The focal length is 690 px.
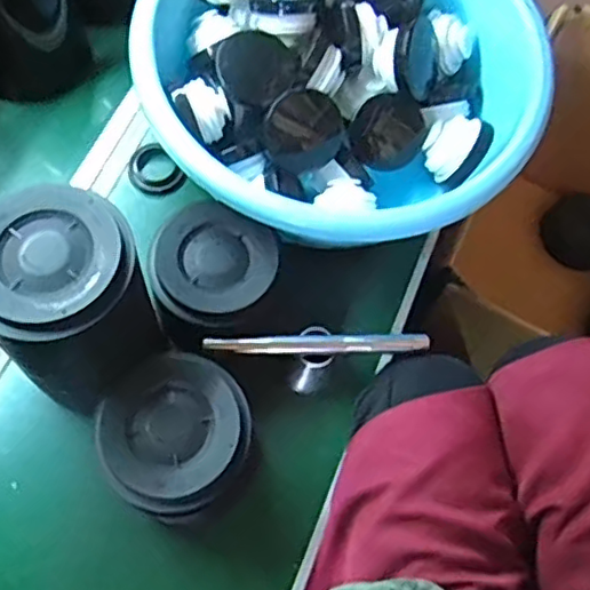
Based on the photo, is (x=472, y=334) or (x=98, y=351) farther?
(x=472, y=334)

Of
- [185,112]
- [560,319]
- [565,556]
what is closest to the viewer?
[565,556]

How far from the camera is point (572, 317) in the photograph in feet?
3.884

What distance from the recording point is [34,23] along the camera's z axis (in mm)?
651

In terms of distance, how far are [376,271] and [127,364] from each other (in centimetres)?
27.7

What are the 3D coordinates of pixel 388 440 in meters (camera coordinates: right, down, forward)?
(0.076, 0.119, 0.569)

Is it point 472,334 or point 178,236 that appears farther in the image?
point 472,334

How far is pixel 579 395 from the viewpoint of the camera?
54.9cm

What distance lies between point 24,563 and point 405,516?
12.74 inches

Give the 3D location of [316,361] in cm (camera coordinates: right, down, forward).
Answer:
(1.8, 6.0, 61.8)

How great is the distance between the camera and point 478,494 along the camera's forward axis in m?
0.549

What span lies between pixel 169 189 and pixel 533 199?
31.73 inches

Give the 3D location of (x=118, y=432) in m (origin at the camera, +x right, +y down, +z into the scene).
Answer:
(-0.138, 0.108, 0.528)

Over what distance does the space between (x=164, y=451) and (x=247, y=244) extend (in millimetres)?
199

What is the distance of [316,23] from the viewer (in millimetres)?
683

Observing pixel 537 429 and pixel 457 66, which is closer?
pixel 537 429

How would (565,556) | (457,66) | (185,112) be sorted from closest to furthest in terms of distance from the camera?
(565,556) → (185,112) → (457,66)

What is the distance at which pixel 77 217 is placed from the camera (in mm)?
479

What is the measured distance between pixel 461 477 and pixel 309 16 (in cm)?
45.0

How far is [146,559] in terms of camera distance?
23.17 inches

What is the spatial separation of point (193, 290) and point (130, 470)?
160mm

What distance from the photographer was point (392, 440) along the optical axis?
0.567 meters

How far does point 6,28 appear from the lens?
25.29 inches
